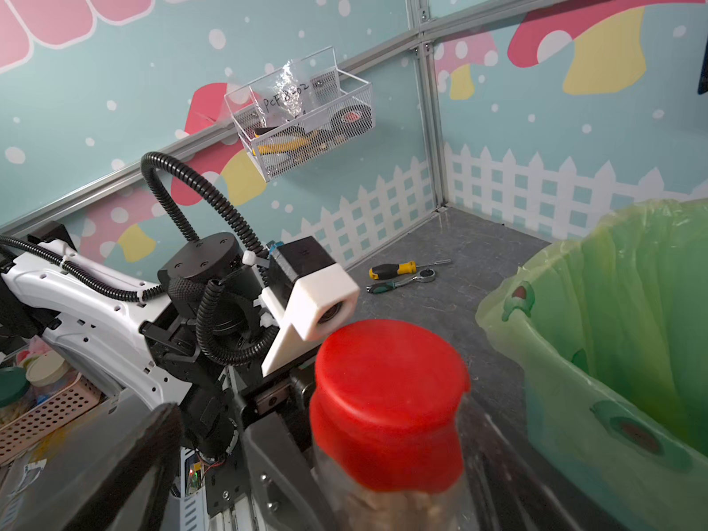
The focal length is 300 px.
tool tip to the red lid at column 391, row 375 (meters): 0.04
